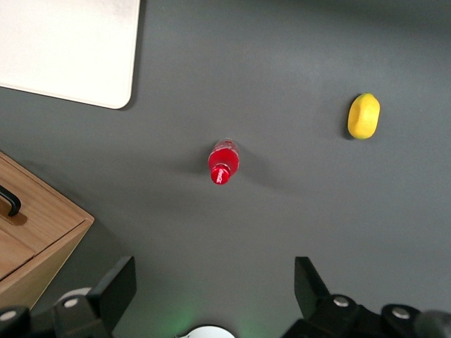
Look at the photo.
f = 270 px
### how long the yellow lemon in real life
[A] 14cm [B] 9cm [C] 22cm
[B]

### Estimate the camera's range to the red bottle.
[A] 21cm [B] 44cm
[B]

